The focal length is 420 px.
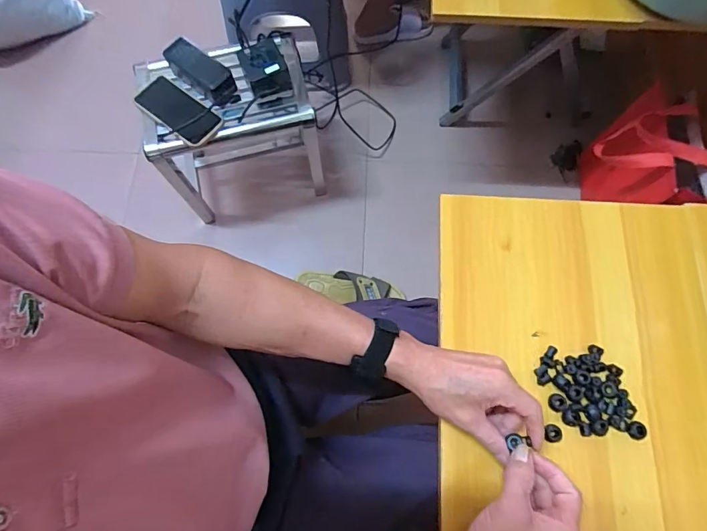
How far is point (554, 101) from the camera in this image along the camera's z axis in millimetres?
1043

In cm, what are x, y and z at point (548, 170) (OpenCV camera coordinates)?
(49.1, -23.9, 106.0)

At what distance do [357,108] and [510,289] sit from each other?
0.77 meters

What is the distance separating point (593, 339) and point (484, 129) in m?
0.76

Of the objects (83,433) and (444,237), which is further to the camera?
(444,237)

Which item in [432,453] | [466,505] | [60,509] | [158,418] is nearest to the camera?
[60,509]

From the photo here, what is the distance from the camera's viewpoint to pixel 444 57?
1.14 metres

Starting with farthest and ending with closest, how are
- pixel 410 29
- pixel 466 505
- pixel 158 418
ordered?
pixel 410 29 → pixel 466 505 → pixel 158 418

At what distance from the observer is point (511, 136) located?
1084 millimetres

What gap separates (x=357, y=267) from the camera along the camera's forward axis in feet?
3.16

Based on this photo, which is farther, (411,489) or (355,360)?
(411,489)

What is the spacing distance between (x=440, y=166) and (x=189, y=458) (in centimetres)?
90.2

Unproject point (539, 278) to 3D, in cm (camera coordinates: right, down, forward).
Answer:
(21.6, 1.5, 48.9)

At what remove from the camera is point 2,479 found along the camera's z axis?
0.20 meters

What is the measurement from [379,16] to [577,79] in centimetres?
53.5

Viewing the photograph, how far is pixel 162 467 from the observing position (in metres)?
0.30

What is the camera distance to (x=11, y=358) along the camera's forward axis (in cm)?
22.9

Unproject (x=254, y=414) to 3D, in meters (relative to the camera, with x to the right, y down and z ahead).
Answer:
(-0.101, 0.153, 0.432)

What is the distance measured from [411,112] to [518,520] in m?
0.97

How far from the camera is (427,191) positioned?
102.8 centimetres

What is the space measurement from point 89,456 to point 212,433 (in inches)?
4.62

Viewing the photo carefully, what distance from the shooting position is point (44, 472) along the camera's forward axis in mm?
222

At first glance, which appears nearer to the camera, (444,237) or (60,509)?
(60,509)
